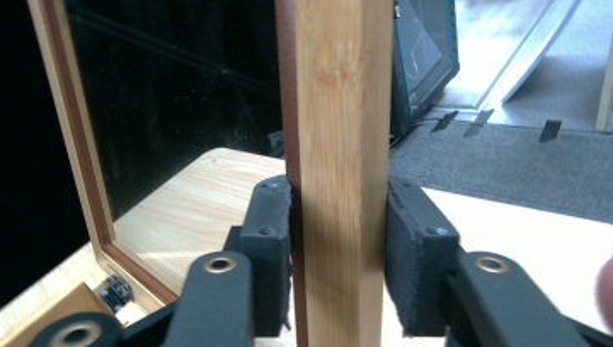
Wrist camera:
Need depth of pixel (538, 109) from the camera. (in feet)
4.9
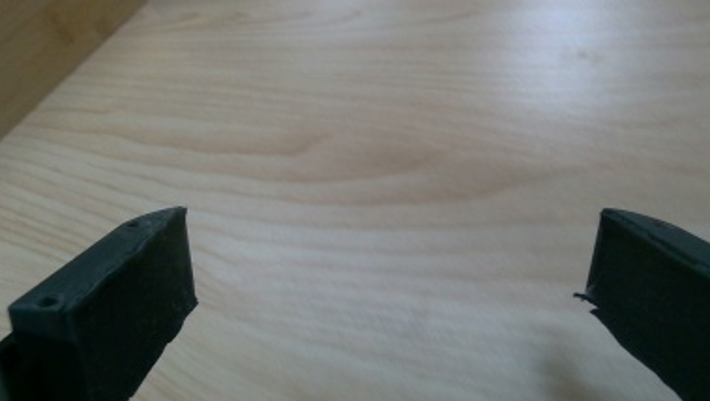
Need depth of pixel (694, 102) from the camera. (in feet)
0.5
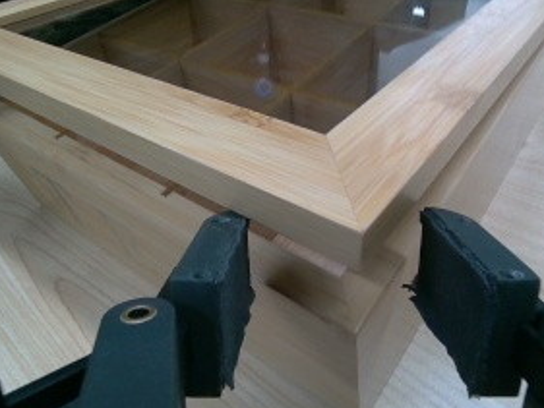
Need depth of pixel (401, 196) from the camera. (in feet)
0.3
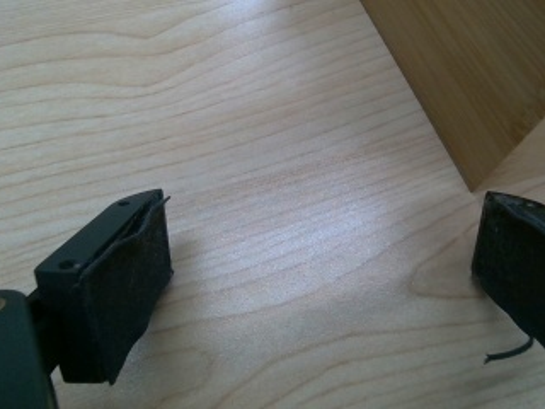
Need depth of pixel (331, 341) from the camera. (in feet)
0.3
